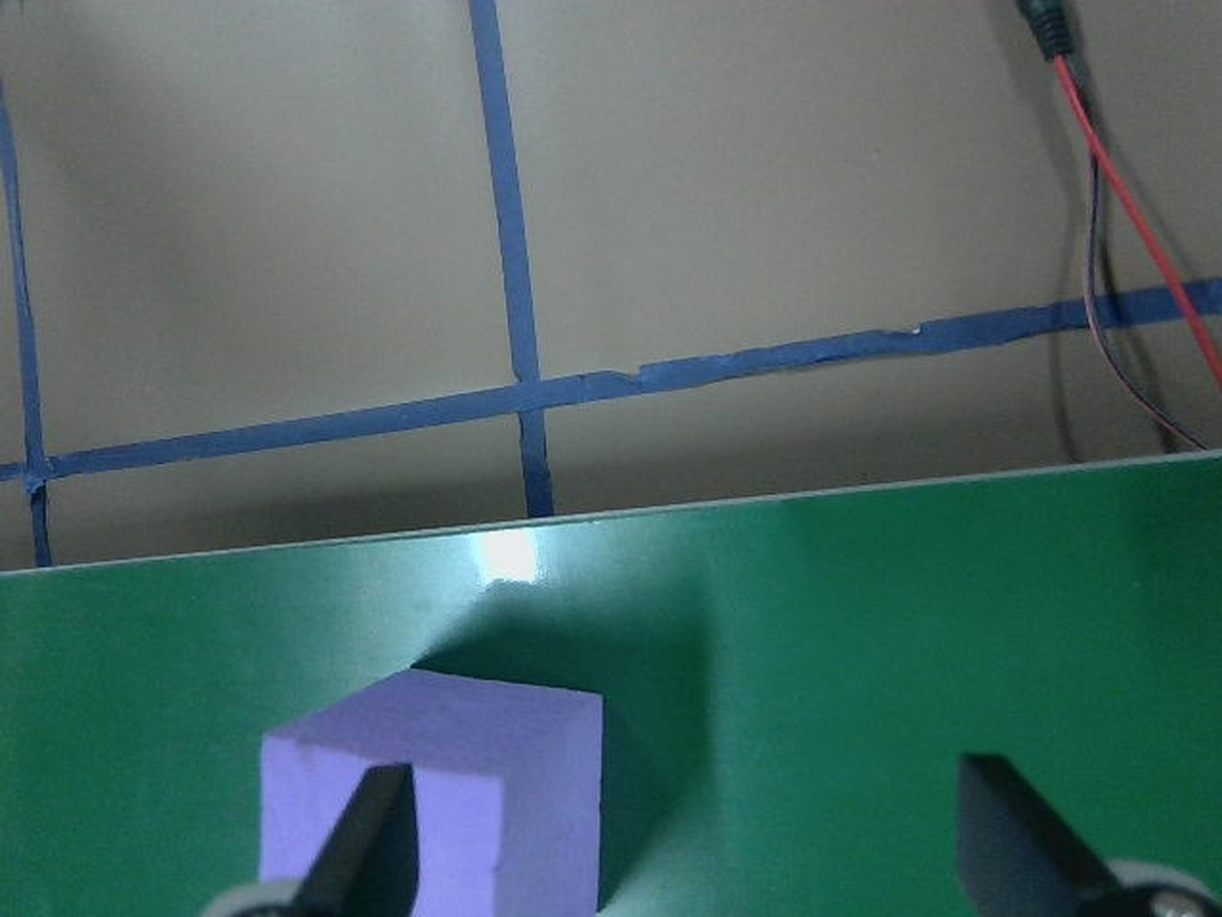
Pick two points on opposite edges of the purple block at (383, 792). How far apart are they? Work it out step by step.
Real size ≈ 8.0 cm
Edges: (261, 791), (597, 796)
Size in pixels = √((597 - 261)² + (796 - 791)²) = 336 px
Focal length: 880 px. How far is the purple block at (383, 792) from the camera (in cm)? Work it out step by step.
Depth = focal length × real size / size in pixels = 880 × 8.0 / 336 = 21.0 cm
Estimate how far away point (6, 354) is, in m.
0.40
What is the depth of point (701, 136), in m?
0.29
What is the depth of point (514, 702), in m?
0.22
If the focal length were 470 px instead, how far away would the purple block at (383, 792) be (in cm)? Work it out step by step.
Depth = focal length × real size / size in pixels = 470 × 8.0 / 336 = 11.2 cm
